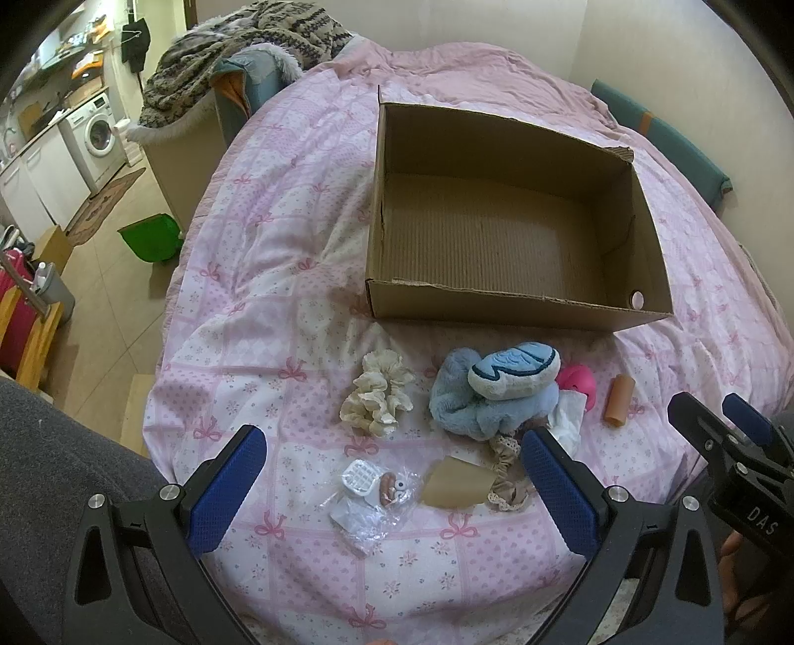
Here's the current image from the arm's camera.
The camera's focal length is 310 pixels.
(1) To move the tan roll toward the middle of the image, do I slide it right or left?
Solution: Left.
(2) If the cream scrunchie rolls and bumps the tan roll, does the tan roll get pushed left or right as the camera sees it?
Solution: Right.
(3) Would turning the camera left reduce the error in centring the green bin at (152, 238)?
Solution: Yes.
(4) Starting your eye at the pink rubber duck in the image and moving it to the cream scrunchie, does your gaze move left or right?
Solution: Left.
